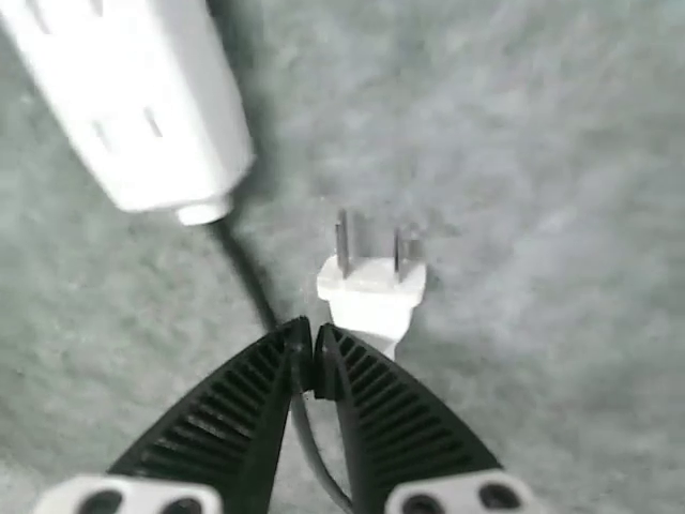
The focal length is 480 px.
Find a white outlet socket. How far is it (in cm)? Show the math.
Position in the image: (140, 102)
Endpoints: (63, 127), (228, 63)
Apparent size = sqrt((228 - 63)^2 + (127 - 63)^2) = 177 px
Physical size ≈ 3.5 cm
Depth = focal length * physical size / apparent size = 480 * 3.5 / 177 = 9.5 cm
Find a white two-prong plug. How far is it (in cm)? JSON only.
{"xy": [371, 292], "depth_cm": 11.1}
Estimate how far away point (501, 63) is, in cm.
9.3
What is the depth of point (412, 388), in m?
0.101
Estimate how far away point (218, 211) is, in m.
0.113
